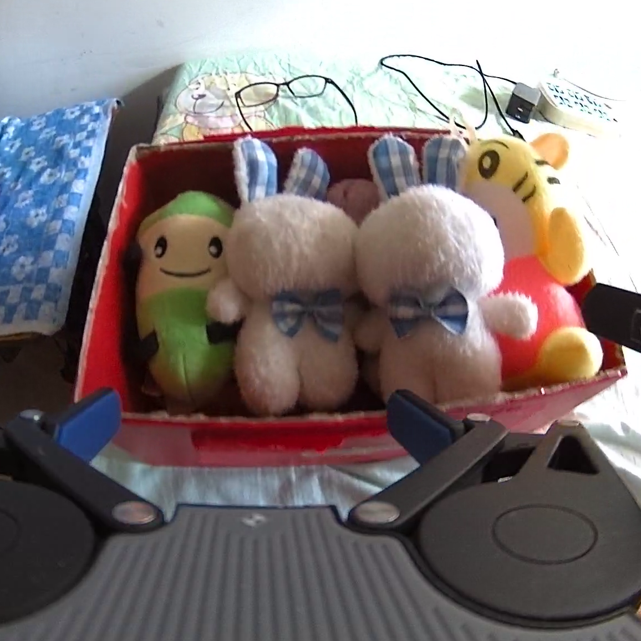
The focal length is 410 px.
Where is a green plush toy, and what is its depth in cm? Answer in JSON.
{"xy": [187, 349], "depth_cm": 22.0}
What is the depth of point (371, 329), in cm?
22.5
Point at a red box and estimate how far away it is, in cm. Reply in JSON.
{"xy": [156, 172], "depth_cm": 27.8}
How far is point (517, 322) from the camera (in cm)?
18.1
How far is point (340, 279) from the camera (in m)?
0.206
